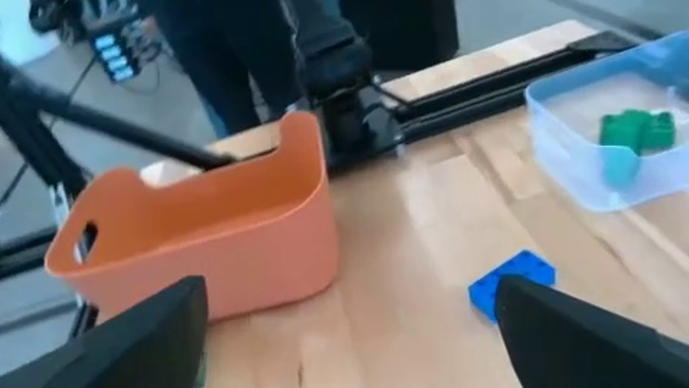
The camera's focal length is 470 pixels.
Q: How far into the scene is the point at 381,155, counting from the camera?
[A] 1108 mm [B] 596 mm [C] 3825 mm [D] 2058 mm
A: [B]
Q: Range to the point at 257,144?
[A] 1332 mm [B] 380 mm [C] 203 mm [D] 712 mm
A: [D]
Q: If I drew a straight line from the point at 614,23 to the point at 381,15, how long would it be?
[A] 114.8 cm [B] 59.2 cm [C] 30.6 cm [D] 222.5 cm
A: [A]
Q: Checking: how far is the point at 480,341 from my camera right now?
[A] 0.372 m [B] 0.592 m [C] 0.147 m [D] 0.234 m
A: [A]
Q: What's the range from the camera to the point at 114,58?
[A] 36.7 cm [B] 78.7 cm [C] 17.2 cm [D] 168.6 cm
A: [D]
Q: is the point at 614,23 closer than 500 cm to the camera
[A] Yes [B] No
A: [A]
